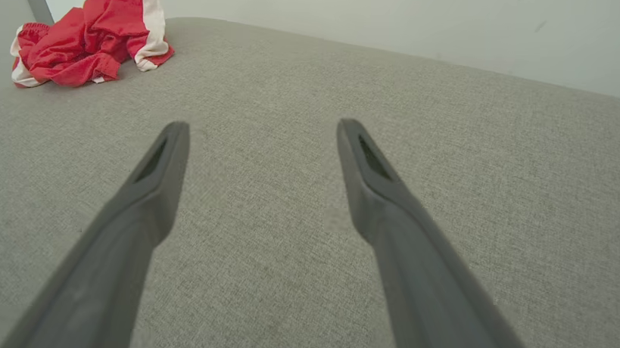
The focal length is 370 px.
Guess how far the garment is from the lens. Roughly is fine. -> approx. 17 inches
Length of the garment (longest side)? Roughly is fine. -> approx. 7 inches
